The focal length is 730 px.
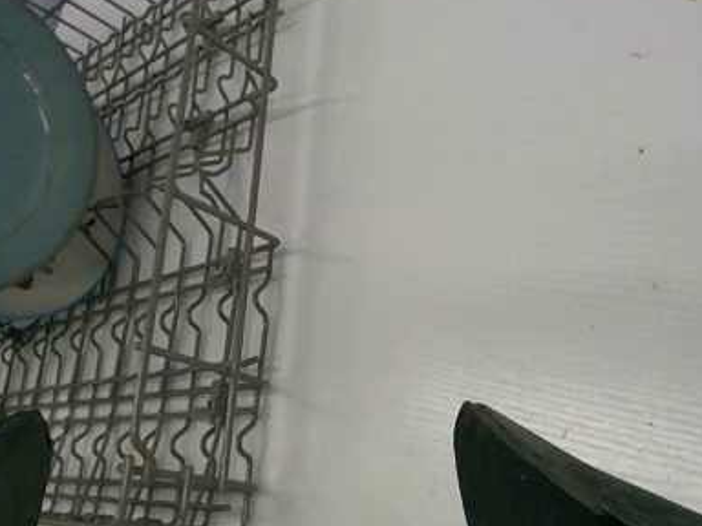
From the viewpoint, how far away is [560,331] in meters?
0.306

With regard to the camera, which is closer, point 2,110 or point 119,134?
point 2,110

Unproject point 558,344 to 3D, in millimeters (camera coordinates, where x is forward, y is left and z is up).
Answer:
(304, -84, -34)

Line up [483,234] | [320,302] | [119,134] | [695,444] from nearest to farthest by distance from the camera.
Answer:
[695,444], [483,234], [320,302], [119,134]

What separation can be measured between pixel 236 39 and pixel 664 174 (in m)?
0.336

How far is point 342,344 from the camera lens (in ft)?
1.240

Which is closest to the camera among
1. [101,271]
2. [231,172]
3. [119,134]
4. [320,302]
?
[320,302]

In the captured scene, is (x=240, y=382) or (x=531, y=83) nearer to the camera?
(x=531, y=83)

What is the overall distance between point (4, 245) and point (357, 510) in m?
0.273

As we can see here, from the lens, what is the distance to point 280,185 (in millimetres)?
452

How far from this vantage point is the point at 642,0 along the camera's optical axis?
33.6 centimetres

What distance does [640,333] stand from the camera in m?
0.286

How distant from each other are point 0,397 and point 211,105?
0.310 meters

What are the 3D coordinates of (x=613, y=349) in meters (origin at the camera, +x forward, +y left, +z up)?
(0.290, -0.101, -0.034)

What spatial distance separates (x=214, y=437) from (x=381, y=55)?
24.1cm

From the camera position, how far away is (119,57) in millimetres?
642

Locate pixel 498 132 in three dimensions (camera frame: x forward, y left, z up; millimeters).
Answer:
(360, -69, 62)

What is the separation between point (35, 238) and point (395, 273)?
23.5 cm

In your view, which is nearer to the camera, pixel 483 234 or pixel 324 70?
pixel 483 234

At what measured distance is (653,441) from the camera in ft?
0.880

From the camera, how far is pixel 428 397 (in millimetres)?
335

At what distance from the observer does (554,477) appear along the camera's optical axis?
0.339 ft

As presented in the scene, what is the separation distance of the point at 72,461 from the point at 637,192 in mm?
406
